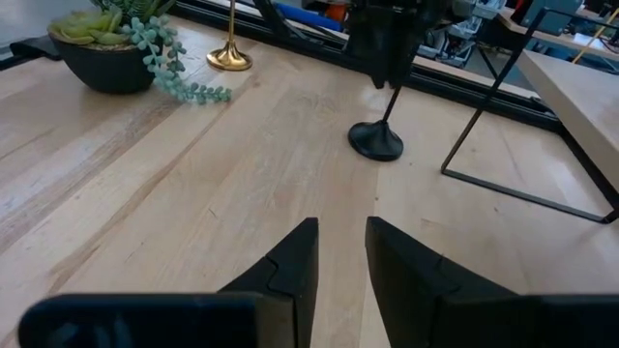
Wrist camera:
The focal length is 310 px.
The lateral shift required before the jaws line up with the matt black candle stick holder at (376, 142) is 0.066 metres right.
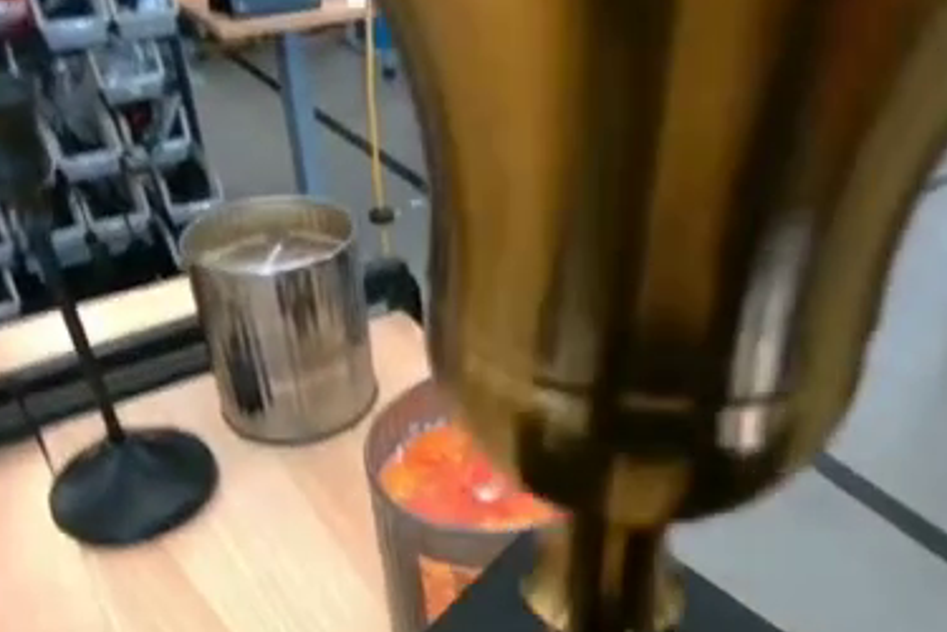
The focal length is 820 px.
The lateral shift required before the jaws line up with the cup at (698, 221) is 0.002 metres right.
